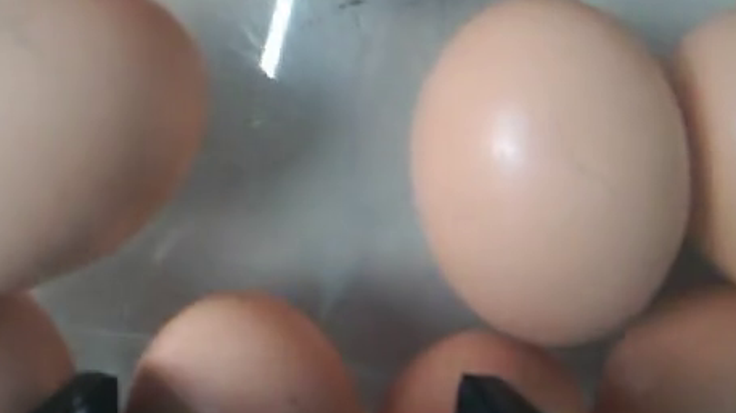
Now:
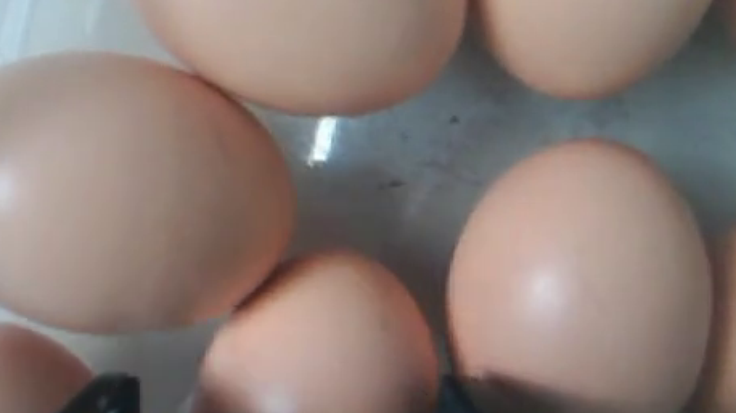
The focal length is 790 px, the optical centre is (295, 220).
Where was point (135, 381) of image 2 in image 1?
on the gripper
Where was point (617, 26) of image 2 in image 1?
out of view
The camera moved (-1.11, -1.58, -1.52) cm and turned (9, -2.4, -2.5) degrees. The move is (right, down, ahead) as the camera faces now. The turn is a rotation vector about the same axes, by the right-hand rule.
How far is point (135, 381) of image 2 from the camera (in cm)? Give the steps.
Same point in image 1: it moves with the camera, so can't triangulate
Depth by eye ≈ 11.3 cm
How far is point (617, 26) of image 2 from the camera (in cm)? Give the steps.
Same point in image 1: out of view, so can't triangulate
Depth by eye ≈ 11.1 cm
